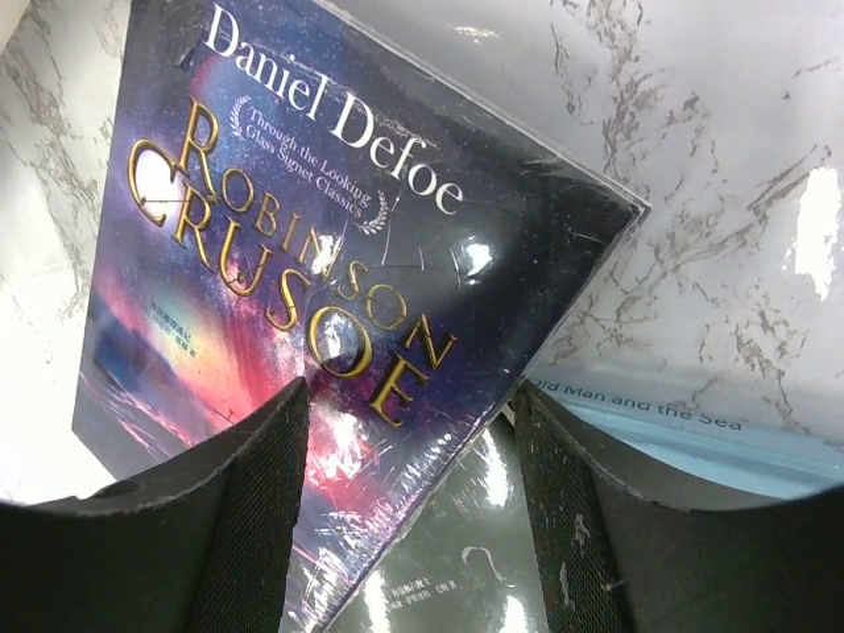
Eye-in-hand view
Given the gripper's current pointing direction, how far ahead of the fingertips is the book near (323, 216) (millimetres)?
23 mm
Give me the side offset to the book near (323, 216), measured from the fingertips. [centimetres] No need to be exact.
left: 2 cm
